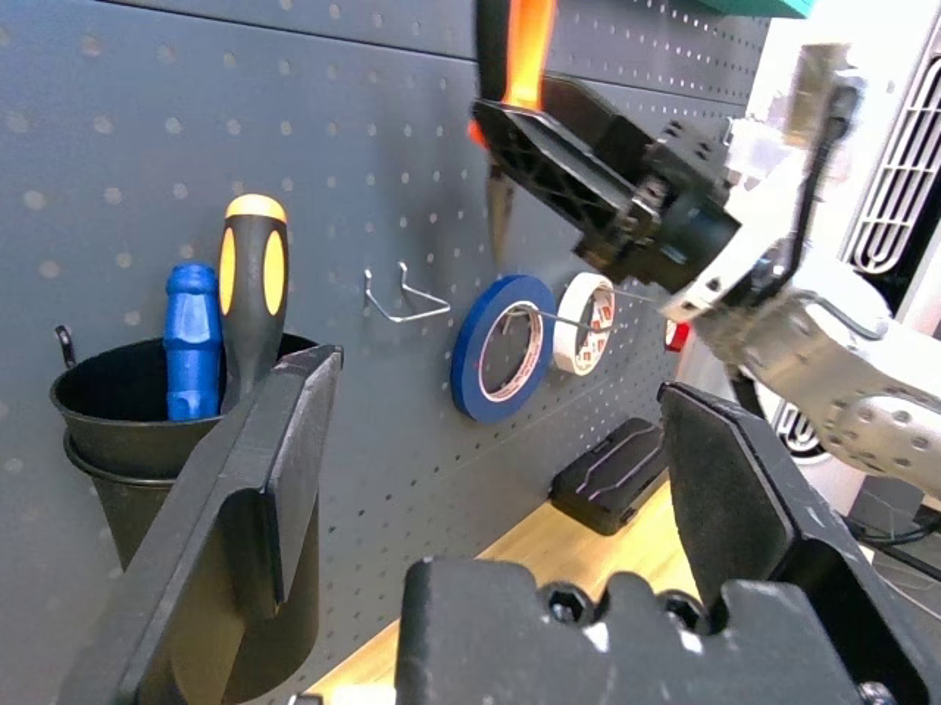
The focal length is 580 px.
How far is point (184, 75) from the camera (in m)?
0.221
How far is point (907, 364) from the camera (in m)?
0.248
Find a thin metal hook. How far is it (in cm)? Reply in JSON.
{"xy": [446, 307], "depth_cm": 36.8}
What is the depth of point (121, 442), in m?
0.184
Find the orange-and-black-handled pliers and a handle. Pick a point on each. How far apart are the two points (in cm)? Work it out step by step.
Orange-and-black-handled pliers: pixel (515, 28), depth ≈ 25.0 cm
Handle: pixel (253, 257), depth ≈ 21.8 cm
Offset across the image ≈ 14.5 cm
Depth offset = 25.0 − 21.8 = 3.2 cm
Straight-line distance = √(offset across the image² + depth offset²) = √(14.5² + 3.2²) = 14.8 cm
